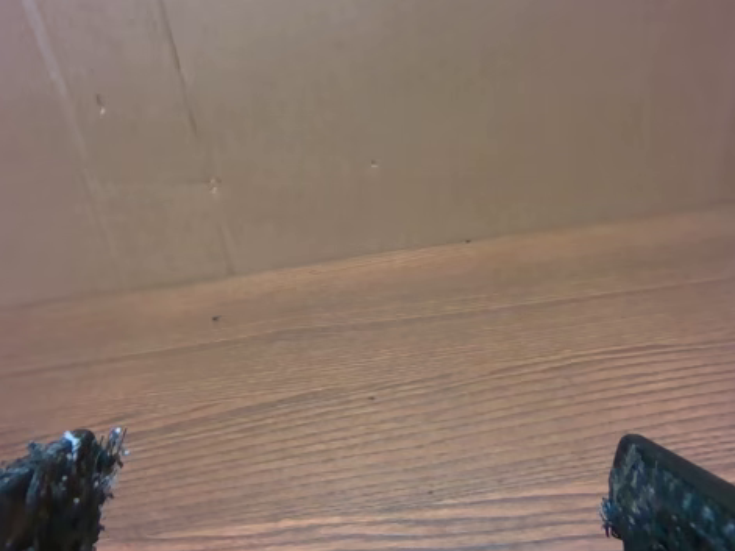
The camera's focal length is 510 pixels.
Distance of pixel <400, 139> from the lens?
Options: 0.226 m | 0.581 m | 0.362 m
0.581 m
Okay, how far behind pixel <418, 492> does pixel <401, 42> sit?
Options: 0.229 m | 0.145 m
0.229 m
Pixel <698, 305> is how far from the camera?
Options: 0.250 m | 0.436 m | 1.326 m | 0.760 m
0.436 m
Check whether the distance from the camera to pixel <24, 347> is below 0.2 m.
Options: Yes | No
No
Depth-wise, which is further back, pixel <662, 331> or pixel <139, 328>?
Options: pixel <139, 328> | pixel <662, 331>
pixel <139, 328>
